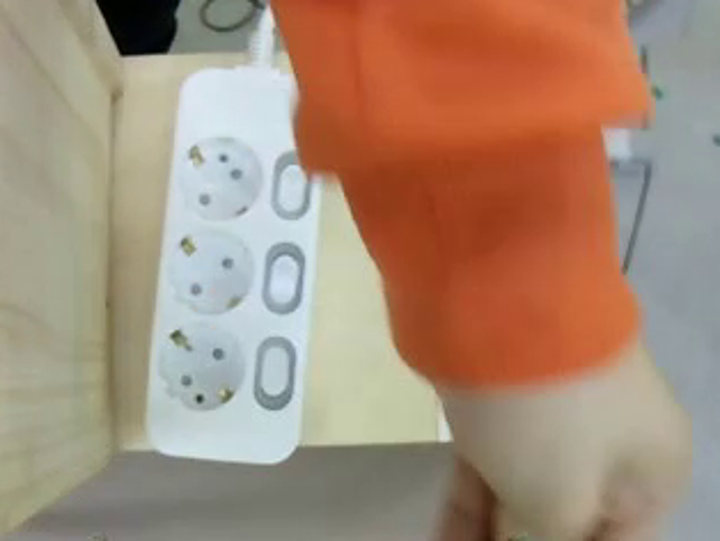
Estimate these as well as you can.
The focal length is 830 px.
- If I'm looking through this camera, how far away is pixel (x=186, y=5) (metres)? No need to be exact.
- 1.43 m.
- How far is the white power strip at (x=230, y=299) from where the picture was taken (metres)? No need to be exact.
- 0.36 m.
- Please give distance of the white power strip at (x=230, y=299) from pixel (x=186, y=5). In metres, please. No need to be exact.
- 1.21 m.
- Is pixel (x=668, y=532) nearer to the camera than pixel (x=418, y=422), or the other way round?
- Pixel (x=418, y=422).
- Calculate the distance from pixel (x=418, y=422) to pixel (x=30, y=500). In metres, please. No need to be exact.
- 0.21 m.
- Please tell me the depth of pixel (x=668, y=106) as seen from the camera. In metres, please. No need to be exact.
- 1.52 m.
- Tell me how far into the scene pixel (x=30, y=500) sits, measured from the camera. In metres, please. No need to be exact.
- 0.24 m.
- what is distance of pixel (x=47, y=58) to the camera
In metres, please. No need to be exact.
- 0.27 m.
